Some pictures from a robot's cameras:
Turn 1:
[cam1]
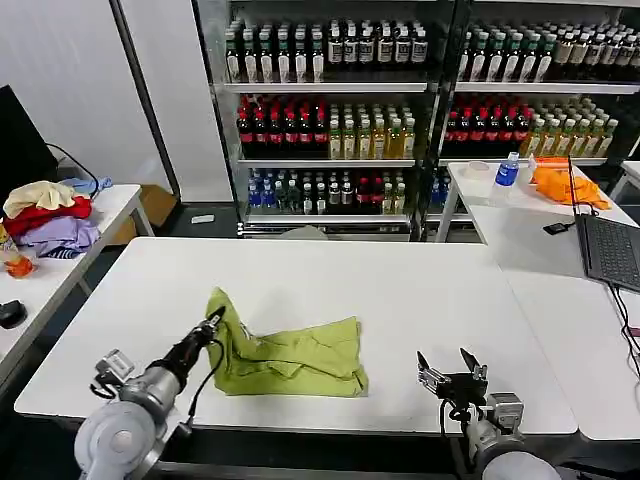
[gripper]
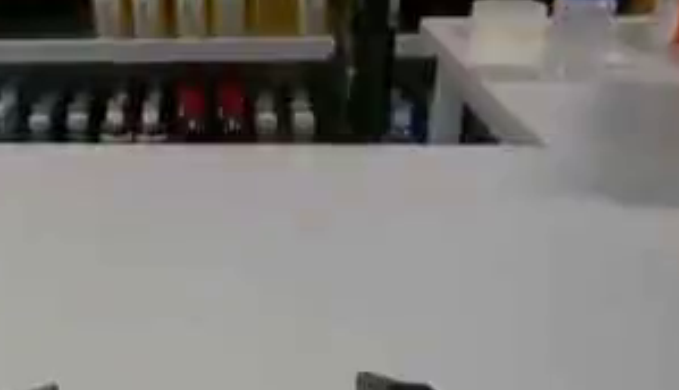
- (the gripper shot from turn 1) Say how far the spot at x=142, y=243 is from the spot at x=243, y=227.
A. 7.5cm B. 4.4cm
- A.
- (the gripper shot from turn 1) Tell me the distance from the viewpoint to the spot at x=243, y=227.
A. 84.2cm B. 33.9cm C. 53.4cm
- C.
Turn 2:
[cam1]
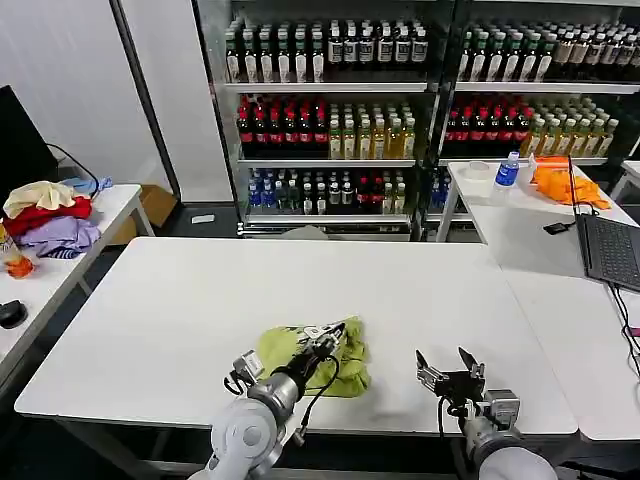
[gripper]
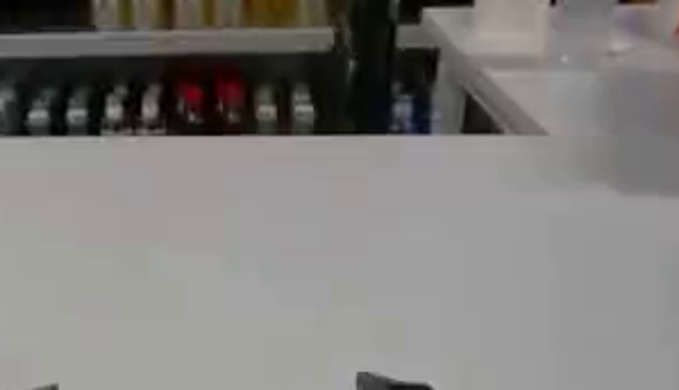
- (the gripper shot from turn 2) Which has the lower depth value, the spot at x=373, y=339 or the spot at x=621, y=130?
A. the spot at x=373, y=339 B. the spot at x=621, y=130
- A.
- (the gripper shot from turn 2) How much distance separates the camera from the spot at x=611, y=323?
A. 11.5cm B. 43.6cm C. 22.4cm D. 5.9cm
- B.
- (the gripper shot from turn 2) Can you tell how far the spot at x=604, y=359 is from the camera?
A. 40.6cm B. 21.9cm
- A.
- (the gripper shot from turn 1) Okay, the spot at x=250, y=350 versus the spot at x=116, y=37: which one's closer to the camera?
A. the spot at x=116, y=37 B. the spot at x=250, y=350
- B.
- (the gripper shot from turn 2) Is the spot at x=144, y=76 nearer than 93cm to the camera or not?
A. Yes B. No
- B.
